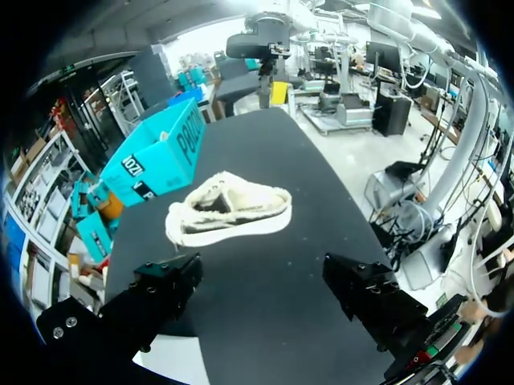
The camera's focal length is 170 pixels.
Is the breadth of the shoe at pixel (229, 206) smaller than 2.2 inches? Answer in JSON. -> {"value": false}
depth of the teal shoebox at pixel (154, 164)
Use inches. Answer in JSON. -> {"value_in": 14.5}
